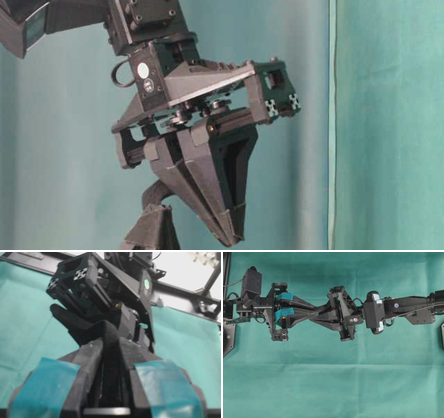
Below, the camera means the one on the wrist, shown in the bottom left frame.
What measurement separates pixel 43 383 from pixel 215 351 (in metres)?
0.598

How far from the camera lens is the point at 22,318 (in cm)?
49.4

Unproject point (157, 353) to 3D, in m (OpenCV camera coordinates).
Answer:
(0.120, 0.047, 0.522)

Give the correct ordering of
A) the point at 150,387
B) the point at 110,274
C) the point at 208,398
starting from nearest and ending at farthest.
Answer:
the point at 150,387
the point at 110,274
the point at 208,398

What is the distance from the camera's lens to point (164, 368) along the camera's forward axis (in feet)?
0.272

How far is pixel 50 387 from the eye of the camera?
0.074m

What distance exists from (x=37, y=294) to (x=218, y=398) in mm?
493

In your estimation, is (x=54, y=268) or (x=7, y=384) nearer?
(x=7, y=384)

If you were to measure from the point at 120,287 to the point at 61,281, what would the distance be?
0.054 m

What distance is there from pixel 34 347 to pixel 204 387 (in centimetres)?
37.3

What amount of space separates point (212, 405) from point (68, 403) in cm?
46.3

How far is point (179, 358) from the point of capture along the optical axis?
1.732ft

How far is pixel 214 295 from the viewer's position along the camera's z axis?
839mm

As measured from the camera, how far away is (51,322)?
508 millimetres

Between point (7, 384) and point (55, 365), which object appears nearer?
point (55, 365)

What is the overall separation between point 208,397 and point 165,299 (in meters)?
0.371

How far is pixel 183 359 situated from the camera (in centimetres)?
53.0

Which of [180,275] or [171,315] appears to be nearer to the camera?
[171,315]

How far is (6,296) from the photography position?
1.757ft

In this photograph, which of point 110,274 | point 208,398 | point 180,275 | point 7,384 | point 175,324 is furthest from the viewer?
point 180,275

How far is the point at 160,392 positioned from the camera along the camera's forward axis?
0.071m

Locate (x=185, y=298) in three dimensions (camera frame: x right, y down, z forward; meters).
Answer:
(0.281, -0.125, 0.782)

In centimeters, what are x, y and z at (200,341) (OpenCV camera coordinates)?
(25.7, 2.2, 60.1)
